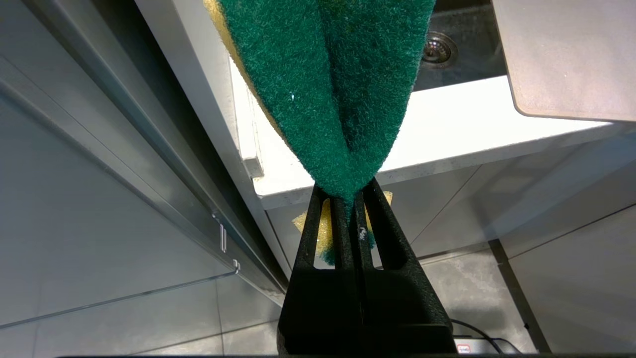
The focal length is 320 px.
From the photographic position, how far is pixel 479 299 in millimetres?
1110

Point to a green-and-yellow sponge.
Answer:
(328, 90)

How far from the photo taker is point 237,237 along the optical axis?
0.414 meters

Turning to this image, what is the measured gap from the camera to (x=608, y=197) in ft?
2.160

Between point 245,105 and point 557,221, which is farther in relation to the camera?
point 557,221

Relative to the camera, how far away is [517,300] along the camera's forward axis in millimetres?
1069

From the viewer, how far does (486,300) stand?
1108mm

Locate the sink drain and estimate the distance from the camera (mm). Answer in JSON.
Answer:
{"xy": [438, 48], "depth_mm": 752}

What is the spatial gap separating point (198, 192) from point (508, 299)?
3.860ft

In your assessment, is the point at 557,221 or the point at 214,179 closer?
the point at 214,179

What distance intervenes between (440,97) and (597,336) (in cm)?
81.0

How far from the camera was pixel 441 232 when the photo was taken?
80.4 cm

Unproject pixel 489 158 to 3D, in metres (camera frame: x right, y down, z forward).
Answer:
(0.211, -0.033, 0.399)

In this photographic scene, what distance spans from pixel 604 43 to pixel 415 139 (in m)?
0.325

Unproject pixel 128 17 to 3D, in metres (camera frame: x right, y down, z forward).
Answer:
(-0.108, -0.096, 0.181)

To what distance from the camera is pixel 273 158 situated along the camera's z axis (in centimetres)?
35.6

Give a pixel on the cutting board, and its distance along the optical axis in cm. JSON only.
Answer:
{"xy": [566, 54], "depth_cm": 43.0}

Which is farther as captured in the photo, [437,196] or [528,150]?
[437,196]

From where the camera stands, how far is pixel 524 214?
813 mm

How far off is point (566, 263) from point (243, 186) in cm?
88.4
